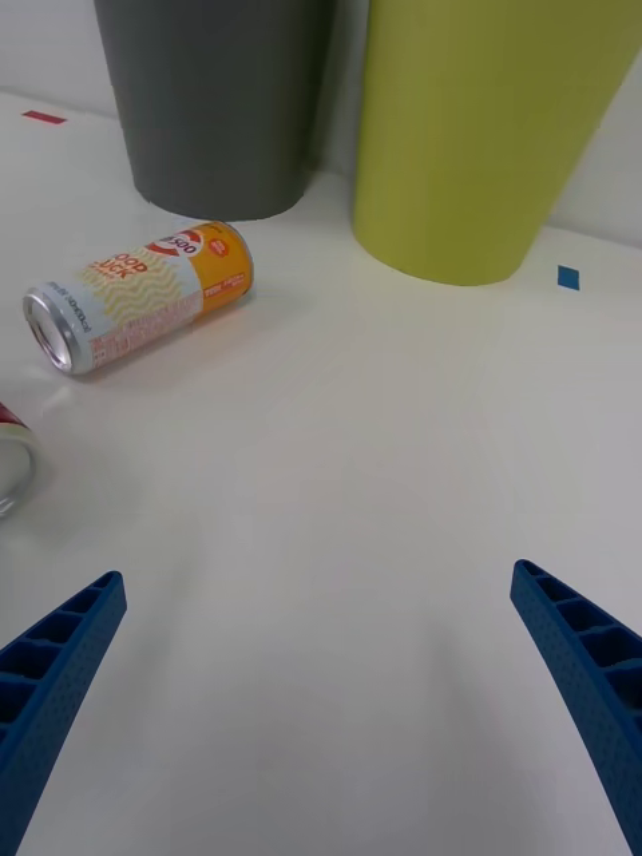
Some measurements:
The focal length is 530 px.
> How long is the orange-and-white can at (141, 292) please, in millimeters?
141 millimeters.
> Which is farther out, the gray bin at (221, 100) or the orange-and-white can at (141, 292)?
The gray bin.
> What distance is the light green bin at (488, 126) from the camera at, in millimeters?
337 millimeters.
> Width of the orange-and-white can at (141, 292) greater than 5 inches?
No.
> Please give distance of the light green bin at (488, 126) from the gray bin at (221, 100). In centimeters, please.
19 centimeters.
